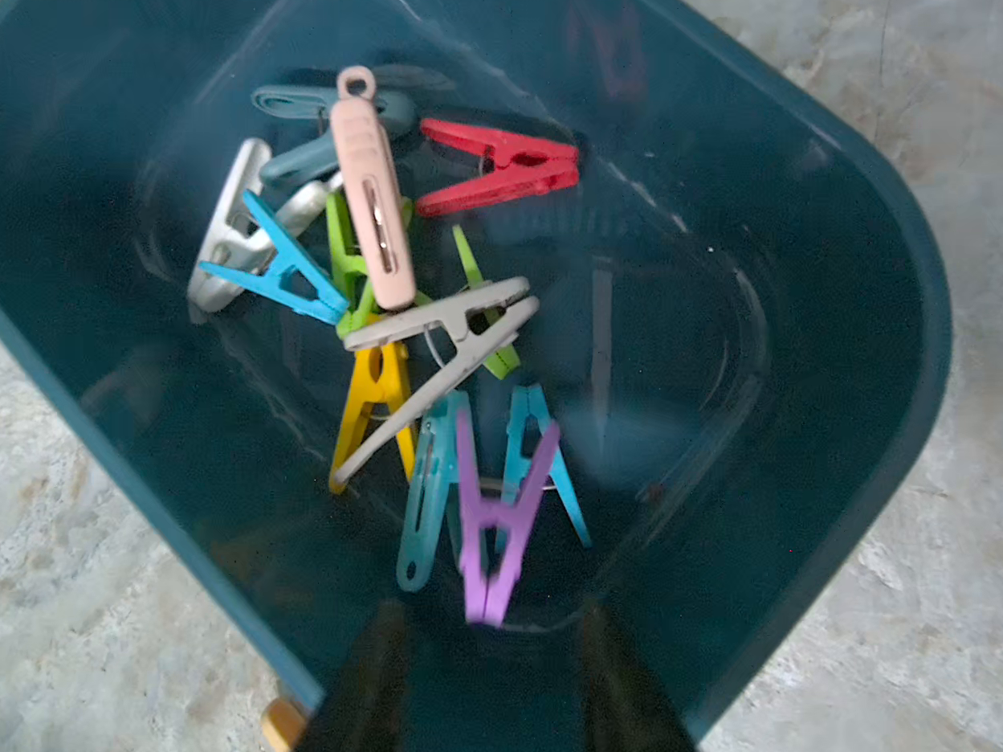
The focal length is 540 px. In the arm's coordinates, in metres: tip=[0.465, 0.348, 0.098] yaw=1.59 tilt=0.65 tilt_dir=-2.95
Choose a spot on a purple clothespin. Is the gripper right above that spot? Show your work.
Purple clothespin: at (494, 515)
Where the gripper would land: (506, 553)
Error right in the picture ≈ -0.004 m
Error up in the picture ≈ 0.010 m
Picture right, in the arm's axes = (cos(yaw), sin(yaw)) = (cos(1.59), sin(1.59)) = (-0.019, 1.000)
Picture up, in the arm's axes = (-sin(yaw), cos(yaw)) = (-1.000, -0.019)
Move = error right × picture right + error up × picture up = -0.004 × (-0.019, 1.000) + 0.010 × (-1.000, -0.019) = (-0.010, -0.004) m
Goal = tip + move = (0.465, 0.348) + (-0.010, -0.004) = (0.455, 0.344) m
Distance to move = √((-0.010)² + (-0.004)²) = 0.011 m
Lined up (within 0.02 m)? 0.011 < 0.02, so yes
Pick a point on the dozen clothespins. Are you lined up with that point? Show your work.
Dozen clothespins: at (368, 206)
Where the gripper would land: (506, 553)
Error right in the picture ≈ -0.042 m
Error up in the picture ≈ 0.096 m
Picture right, in the arm's axes = (cos(yaw), sin(yaw)) = (cos(1.59), sin(1.59)) = (-0.019, 1.000)
Picture up, in the arm's axes = (-sin(yaw), cos(yaw)) = (-1.000, -0.019)
Move = error right × picture right + error up × picture up = -0.042 × (-0.019, 1.000) + 0.096 × (-1.000, -0.019) = (-0.095, -0.044) m
Goal = tip + move = (0.465, 0.348) + (-0.095, -0.044) = (0.370, 0.304) m
Distance to move = √((-0.095)² + (-0.044)²) = 0.105 m
Lined up (within 0.02 m)? 0.105 ≥ 0.02, so no
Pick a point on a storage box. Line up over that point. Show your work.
Storage box: at (46, 123)
Where the gripper would land: (506, 553)
Error right in the picture ≈ -0.152 m
Error up in the picture ≈ 0.125 m
Picture right, in the arm's axes = (cos(yaw), sin(yaw)) = (cos(1.59), sin(1.59)) = (-0.019, 1.000)
Picture up, in the arm's axes = (-sin(yaw), cos(yaw)) = (-1.000, -0.019)
Move = error right × picture right + error up × picture up = -0.152 × (-0.019, 1.000) + 0.125 × (-1.000, -0.019) = (-0.122, -0.154) m
Goal = tip + move = (0.465, 0.348) + (-0.122, -0.154) = (0.343, 0.194) m
Distance to move = √((-0.122)² + (-0.154)²) = 0.196 m
Lined up already (within 0.02 m)? 0.196 ≥ 0.02, so no
